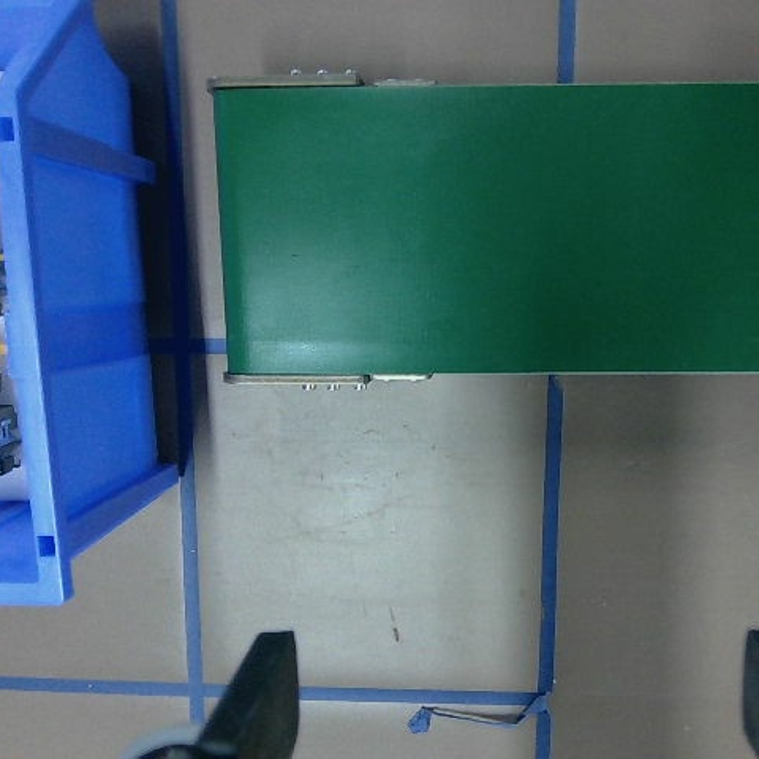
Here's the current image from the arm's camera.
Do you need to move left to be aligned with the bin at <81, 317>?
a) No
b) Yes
b) Yes
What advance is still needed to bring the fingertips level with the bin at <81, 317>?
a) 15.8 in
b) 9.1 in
b) 9.1 in
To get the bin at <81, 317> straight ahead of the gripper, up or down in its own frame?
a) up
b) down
a) up
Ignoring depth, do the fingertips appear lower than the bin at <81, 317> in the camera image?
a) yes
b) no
a) yes
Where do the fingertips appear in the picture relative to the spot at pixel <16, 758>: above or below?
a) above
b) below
a) above
